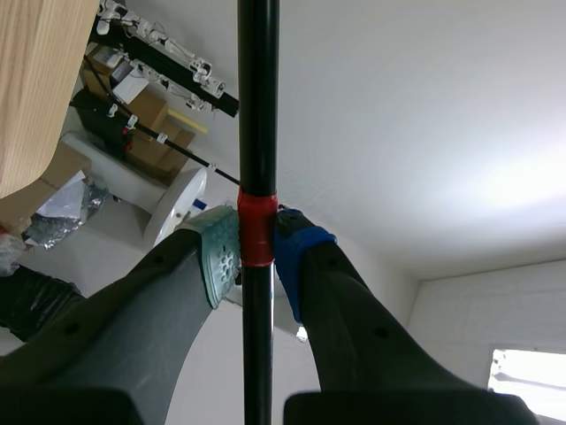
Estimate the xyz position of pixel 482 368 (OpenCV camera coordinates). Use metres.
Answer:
(1.022, 0.834, 1.799)

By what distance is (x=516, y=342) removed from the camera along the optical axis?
171.3 centimetres

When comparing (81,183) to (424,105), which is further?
(81,183)

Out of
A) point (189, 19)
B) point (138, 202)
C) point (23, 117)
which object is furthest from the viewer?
point (138, 202)

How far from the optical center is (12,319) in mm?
1662

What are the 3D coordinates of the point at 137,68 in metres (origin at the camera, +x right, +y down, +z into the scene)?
(-0.763, -0.717, 1.734)

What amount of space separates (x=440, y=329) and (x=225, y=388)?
4.720ft

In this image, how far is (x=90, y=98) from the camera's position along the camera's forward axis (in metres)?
1.66

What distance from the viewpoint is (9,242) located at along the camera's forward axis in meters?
1.49

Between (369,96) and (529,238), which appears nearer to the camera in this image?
(369,96)

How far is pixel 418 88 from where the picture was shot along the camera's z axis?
1.28m

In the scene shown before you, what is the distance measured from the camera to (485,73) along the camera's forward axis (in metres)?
1.13

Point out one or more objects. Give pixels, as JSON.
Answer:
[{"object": "red band", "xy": [257, 230]}]

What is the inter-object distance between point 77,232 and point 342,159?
66.28 inches

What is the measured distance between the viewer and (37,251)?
2029mm

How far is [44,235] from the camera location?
172.5 centimetres

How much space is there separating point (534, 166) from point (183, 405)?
223.9 centimetres

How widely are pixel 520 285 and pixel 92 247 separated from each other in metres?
2.53
